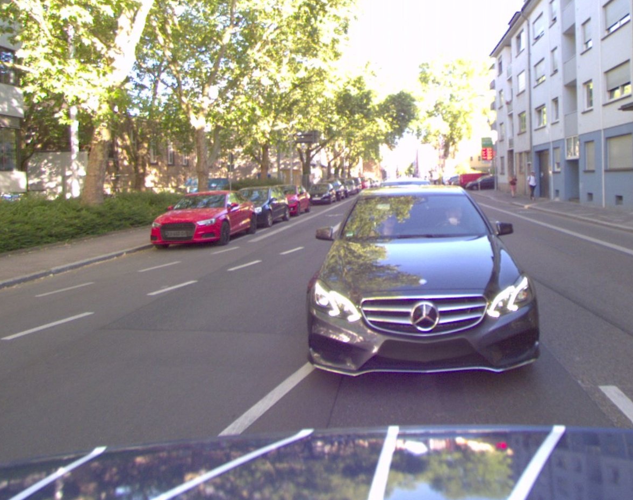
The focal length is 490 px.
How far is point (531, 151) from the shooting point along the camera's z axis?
101 feet

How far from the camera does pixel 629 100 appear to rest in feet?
52.7

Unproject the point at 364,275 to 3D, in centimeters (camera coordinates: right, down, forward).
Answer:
(43, 20, 410)

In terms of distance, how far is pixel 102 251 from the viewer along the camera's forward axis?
13557 millimetres

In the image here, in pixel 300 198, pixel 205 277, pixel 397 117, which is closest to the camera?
pixel 205 277

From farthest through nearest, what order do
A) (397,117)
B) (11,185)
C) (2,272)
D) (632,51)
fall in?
1. (397,117)
2. (11,185)
3. (632,51)
4. (2,272)

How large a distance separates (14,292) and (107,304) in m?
2.56

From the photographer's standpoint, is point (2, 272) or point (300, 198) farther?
point (300, 198)

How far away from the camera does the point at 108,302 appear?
321 inches

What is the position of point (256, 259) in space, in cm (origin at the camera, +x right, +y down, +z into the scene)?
(-120, 16, 1122)

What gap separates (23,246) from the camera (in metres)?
12.6

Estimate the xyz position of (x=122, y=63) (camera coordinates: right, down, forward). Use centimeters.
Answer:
(-579, -577, 1553)

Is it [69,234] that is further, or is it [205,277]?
[69,234]

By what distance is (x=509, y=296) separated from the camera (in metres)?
3.57

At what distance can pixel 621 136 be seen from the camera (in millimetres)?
17109

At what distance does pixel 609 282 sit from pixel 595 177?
51.1 ft

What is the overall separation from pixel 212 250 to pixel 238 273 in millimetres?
3818

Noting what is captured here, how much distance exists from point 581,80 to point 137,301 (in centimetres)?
2156

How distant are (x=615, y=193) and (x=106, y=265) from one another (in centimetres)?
1793

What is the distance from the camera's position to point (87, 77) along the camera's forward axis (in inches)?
551

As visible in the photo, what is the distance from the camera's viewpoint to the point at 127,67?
15.5 m

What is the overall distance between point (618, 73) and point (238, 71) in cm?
2163

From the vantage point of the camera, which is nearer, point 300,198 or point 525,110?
point 300,198
